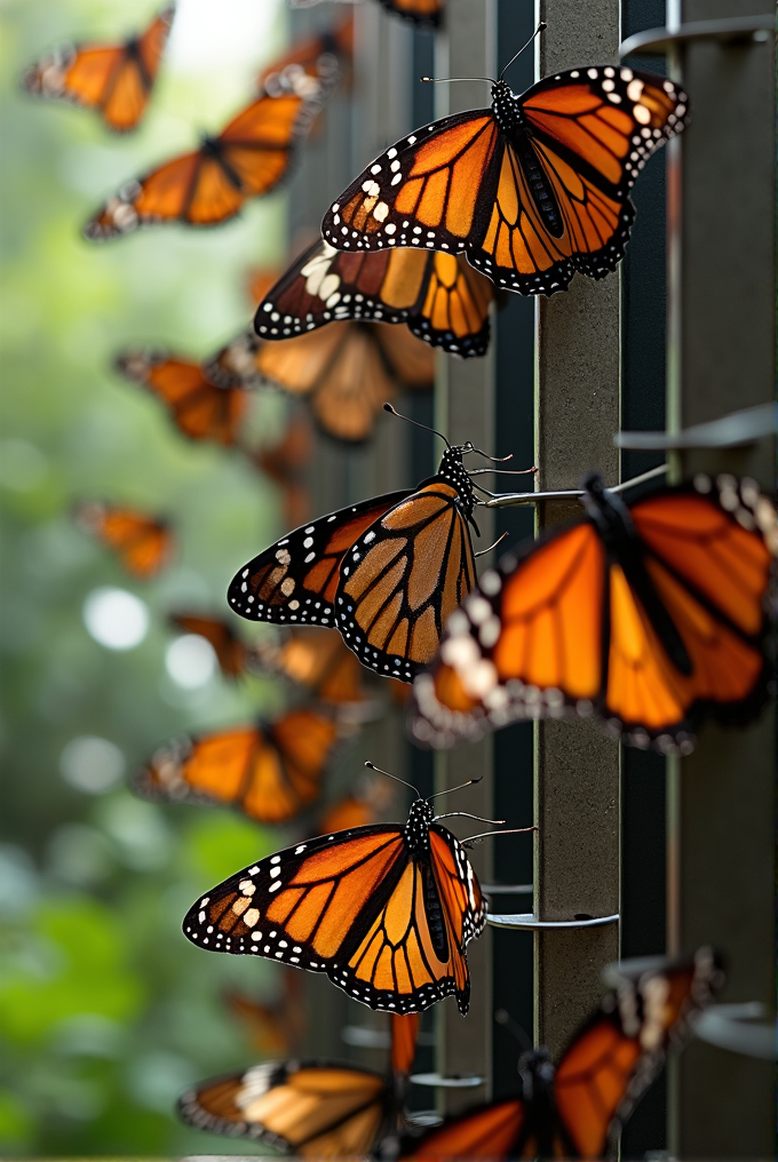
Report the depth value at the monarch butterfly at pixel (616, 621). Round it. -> 17 in.
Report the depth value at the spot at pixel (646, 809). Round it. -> 25 in.
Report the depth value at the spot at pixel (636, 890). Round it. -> 25 in.
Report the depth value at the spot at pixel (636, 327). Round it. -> 24 in.
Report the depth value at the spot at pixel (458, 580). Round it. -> 22 in.
